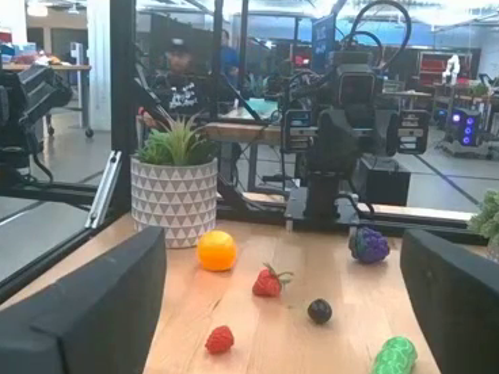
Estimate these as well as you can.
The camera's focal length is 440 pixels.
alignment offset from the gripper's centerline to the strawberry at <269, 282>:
right by 1.7 centimetres / down by 23.8 centimetres
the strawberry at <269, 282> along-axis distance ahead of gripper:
35.2 centimetres
